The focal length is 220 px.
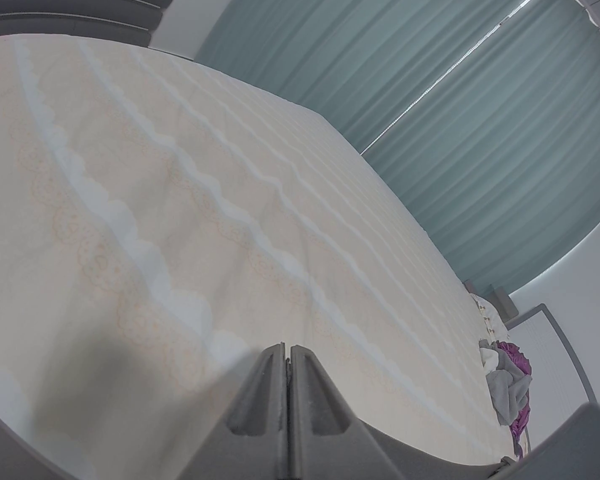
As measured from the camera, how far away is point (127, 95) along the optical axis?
0.475ft

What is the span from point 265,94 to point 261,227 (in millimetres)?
520

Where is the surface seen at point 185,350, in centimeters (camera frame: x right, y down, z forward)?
(-4.8, 4.7, 7.9)

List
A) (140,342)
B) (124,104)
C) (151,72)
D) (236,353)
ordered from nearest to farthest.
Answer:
(140,342)
(236,353)
(124,104)
(151,72)

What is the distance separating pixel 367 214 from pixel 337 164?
178 millimetres

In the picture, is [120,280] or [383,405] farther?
[383,405]

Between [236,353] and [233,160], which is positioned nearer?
[236,353]

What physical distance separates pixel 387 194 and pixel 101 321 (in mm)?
927

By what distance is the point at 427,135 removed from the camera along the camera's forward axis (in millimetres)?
1215

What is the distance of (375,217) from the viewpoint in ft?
1.422

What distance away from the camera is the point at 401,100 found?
1181 millimetres

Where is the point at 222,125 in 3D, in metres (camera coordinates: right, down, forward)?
(-0.089, -0.135, 0.230)

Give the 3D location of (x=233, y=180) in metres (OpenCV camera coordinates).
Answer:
(-0.056, -0.050, 0.177)

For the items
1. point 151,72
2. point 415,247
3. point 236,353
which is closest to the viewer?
point 236,353

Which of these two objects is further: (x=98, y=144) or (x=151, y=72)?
(x=151, y=72)

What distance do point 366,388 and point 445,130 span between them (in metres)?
1.568

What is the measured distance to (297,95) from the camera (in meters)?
1.388

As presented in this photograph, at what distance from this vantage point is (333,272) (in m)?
0.199

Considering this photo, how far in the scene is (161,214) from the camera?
10.9cm

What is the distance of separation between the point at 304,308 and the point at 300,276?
27 mm

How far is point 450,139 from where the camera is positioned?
117.0cm

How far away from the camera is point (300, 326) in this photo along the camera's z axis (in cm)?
13.3

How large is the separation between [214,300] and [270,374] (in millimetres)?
50
